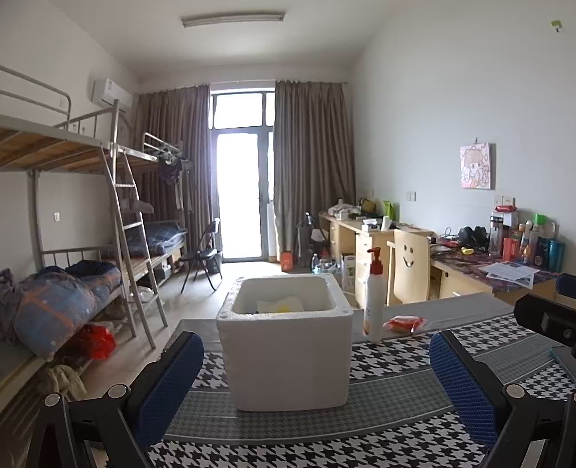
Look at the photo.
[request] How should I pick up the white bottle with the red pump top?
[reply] Hold it around its body and keep it upright, without pressing down on the pump.
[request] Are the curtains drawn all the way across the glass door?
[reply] No, they are pulled apart to the sides, letting daylight in.
[request] Give me the depth of the white foam box at (287, 352).
[reply] 0.32 m
[request] Please identify which of the surface at (394, 259) and the spot at (404, 323) is nearest the camera.
[reply] the spot at (404, 323)
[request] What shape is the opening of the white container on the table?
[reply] Its opening is roughly rectangular with rounded corners.
[request] Let me know the depth of the surface at (88, 177).
[reply] 2.59 m
